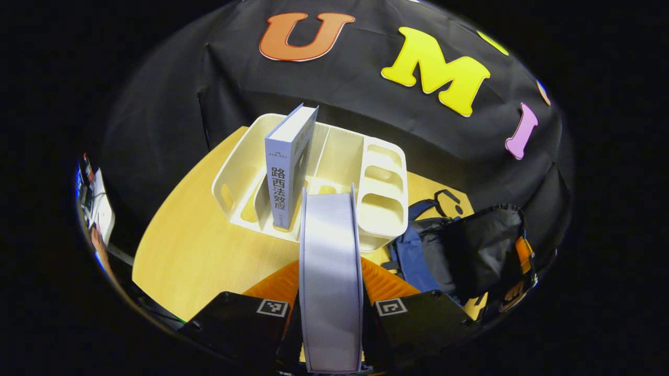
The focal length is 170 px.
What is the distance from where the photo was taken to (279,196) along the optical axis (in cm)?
26.9

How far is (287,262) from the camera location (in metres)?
0.305

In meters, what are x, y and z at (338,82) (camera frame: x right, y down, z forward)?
(0.018, -0.385, 0.414)

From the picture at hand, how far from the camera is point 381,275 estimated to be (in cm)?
10.3

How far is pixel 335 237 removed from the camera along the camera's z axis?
0.118 m

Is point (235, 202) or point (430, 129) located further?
point (430, 129)

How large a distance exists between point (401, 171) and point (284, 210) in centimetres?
25.5

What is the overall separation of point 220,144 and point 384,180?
0.525 metres

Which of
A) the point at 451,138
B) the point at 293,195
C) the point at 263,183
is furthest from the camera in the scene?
the point at 451,138

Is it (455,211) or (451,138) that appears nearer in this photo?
(451,138)

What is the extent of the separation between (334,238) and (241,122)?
715 millimetres

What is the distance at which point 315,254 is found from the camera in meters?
0.110

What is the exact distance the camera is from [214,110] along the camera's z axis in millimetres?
519

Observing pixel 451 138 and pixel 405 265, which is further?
pixel 451 138

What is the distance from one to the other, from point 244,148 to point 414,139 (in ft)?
1.736

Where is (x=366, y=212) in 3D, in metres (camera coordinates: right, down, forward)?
(0.058, 0.044, 0.280)

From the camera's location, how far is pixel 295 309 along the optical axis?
6.7cm

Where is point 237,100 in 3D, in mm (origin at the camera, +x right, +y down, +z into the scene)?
(-383, -413, 487)

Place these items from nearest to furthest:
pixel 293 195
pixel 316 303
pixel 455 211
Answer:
pixel 316 303 → pixel 293 195 → pixel 455 211

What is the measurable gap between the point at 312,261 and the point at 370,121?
52.1cm

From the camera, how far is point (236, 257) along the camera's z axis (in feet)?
0.894

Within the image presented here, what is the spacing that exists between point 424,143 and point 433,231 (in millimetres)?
346

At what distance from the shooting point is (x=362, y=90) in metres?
0.425
